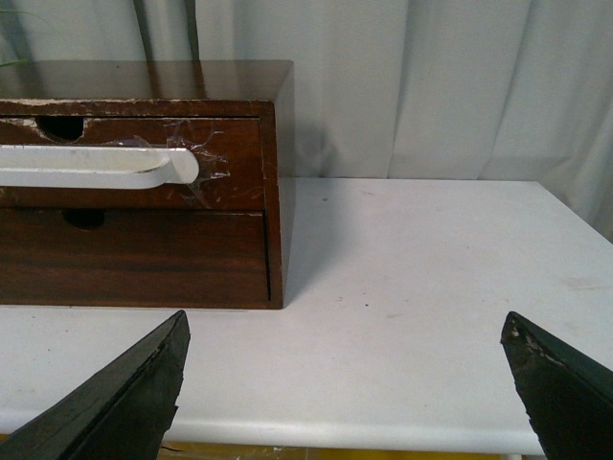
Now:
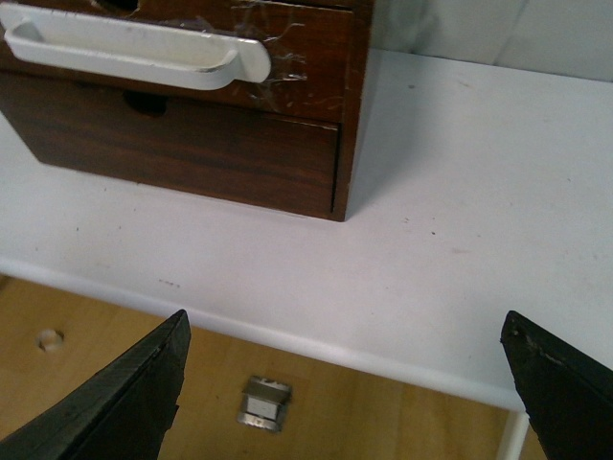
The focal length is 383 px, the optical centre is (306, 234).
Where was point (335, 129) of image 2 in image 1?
[260, 215]
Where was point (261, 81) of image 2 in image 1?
[191, 182]
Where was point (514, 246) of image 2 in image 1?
[439, 304]
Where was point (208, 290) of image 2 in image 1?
hidden
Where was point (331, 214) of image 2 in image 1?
[269, 302]
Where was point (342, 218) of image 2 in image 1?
[280, 306]
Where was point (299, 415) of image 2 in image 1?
out of view
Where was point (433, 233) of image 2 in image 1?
[366, 305]
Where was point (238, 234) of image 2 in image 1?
hidden
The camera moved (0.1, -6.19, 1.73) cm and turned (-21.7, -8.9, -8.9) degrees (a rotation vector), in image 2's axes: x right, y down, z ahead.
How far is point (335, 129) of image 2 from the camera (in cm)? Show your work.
In image 1: (260, 215)
Lens distortion: small
Corrected for the turn = (260, 215) rotated by (21.7, 8.9, 8.9) degrees = (335, 57)
Shift in y = 57 − 129 = -72 px
Pixels from centre = 57 − 234 = -177 px
Depth = (focal length × move down − pixels from centre × move ahead) / shift = (383 × (-6.19) − (-177) × 1.73) / (-72) = (-2370.77 − (-306.21)) / (-72) = -2064.56 / (-72) = 28.7 cm
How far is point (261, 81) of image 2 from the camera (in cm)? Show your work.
In image 1: (191, 182)
Lens distortion: small
Corrected for the turn = (191, 182) rotated by (21.7, 8.9, 8.9) degrees = (265, 8)
Shift in y = 8 − 81 = -73 px
Pixels from centre = 8 − 234 = -226 px
Depth = (focal length × move down − pixels from centre × move ahead) / shift = (383 × (-6.19) − (-226) × 1.73) / (-73) = (-2370.77 − (-390.98)) / (-73) = -1979.79 / (-73) = 27.1 cm
